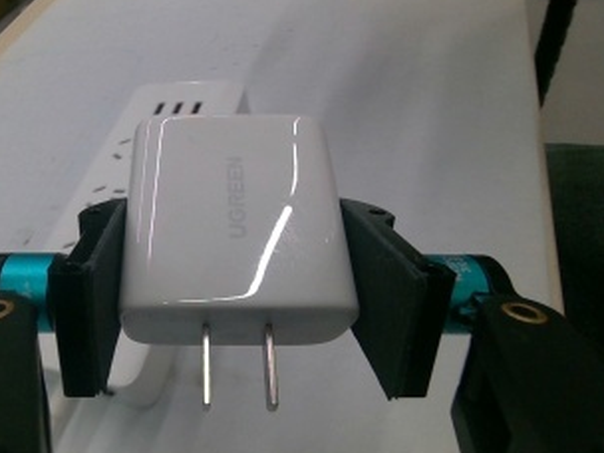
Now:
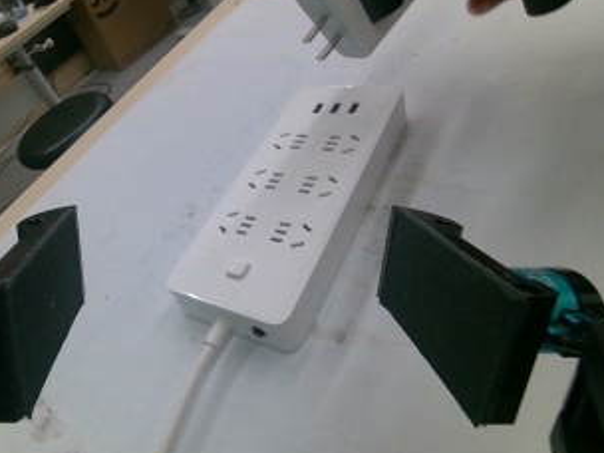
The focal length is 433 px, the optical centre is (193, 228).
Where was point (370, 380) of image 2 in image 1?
[236, 427]
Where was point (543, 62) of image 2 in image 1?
[368, 56]
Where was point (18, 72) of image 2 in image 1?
out of view
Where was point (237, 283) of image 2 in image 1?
hidden
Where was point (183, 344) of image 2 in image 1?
hidden
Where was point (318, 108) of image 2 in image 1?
[160, 108]
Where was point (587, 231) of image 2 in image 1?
[420, 231]
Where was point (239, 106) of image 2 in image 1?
[77, 104]
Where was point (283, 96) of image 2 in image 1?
[124, 91]
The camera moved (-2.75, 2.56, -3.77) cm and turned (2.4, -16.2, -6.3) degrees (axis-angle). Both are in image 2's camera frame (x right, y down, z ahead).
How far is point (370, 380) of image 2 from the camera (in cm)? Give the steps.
In image 1: (236, 427)
Lens distortion: small
Corrected for the turn = (236, 427) rotated by (-2.4, 16.2, 6.3) degrees = (343, 474)
Parallax in y = 474 − 380 = 94 px
Pixels from centre = 474 − 228 = 246 px
Depth = (focal length × move down − pixels from centre × move ahead) ÷ parallax = (433 × 2.56 − 246 × (-3.77)) ÷ 94 = (1108.48 − (-927.42)) ÷ 94 = 2035.9 ÷ 94 = 21.7 cm
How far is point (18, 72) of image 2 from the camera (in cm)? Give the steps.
In image 1: out of view, so can't triangulate
Estimated depth ≈ 183.8 cm
